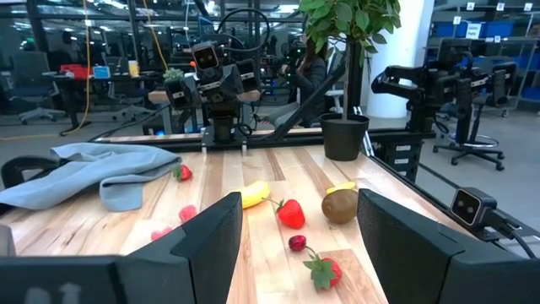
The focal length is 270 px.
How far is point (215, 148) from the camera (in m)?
0.747
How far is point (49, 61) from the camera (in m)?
4.176
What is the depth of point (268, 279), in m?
0.320
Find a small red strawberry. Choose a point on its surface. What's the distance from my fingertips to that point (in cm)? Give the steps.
Where the fingertips would meet: pixel (298, 202), depth ≈ 11.0 cm
Small red strawberry: pixel (289, 211), depth ≈ 41.1 cm
Forward = object depth − fingertip depth = 41.1 − 11.0 = 30.1 cm
Right of the fingertips ≈ 1.5 cm
Down from the fingertips ≈ 6.6 cm
Straight-line distance = √(forward² + right² + down²) = √(30.1² + 1.5² + 6.6²) = 30.9 cm
